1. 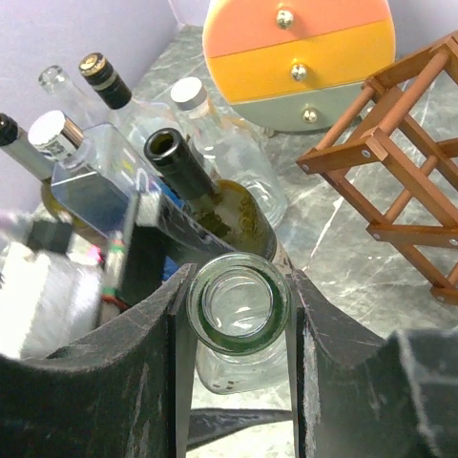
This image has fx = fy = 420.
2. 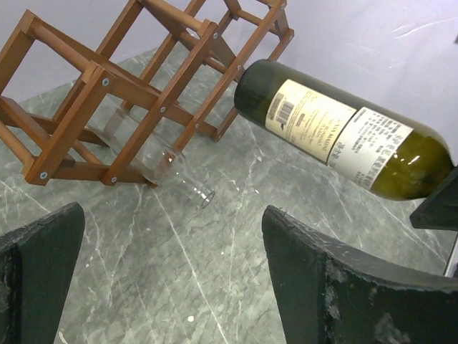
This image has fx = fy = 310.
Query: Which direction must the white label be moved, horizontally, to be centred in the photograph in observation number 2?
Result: left
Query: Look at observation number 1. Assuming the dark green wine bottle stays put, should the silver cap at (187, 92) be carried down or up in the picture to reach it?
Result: down
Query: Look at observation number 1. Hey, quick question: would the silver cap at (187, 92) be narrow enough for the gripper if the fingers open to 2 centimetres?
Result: No.
